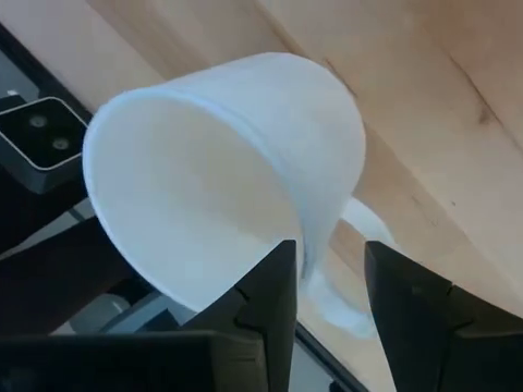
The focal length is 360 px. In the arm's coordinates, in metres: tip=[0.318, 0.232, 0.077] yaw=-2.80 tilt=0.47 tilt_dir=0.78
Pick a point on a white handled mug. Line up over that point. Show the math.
White handled mug: pixel (223, 156)
Spot straight below the gripper: (399, 153)
Gap right in the image ≈ -0.068 m
Gap up in the image ≈ 0.006 m
Image right, in the arm's axes = (cos(yaw), sin(yaw)) = (cos(-2.80), sin(-2.80)) = (-0.942, -0.335)
Image up, in the arm's axes = (-sin(yaw), cos(yaw)) = (0.335, -0.942)
Move = gap right × image right + gap up × image up = -0.068 × (-0.942, -0.335) + 0.006 × (0.335, -0.942) = (0.066, 0.017) m
New position = tip + move = (0.318, 0.232) + (0.066, 0.017) = (0.384, 0.249) m
Length of the move = √(0.066² + 0.017²) = 0.068 m
Lined up to begin with (within 0.02 m)? 0.068 ≥ 0.02, so no
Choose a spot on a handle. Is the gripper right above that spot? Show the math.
Handle: pixel (340, 314)
Spot straight below the gripper: (399, 153)
Gap right in the image ≈ 0.000 m
Gap up in the image ≈ -0.031 m
Image right, in the arm's axes = (cos(yaw), sin(yaw)) = (cos(-2.80), sin(-2.80)) = (-0.942, -0.335)
Image up, in the arm's axes = (-sin(yaw), cos(yaw)) = (0.335, -0.942)
Move = gap right × image right + gap up × image up = 0.000 × (-0.942, -0.335) + (-0.031) × (0.335, -0.942) = (-0.010, 0.029) m
New position = tip + move = (0.318, 0.232) + (-0.010, 0.029) = (0.308, 0.261) m
Length of the move = √((-0.010)² + 0.029²) = 0.031 m
Lined up (within 0.02 m)? 0.031 ≥ 0.02, so no
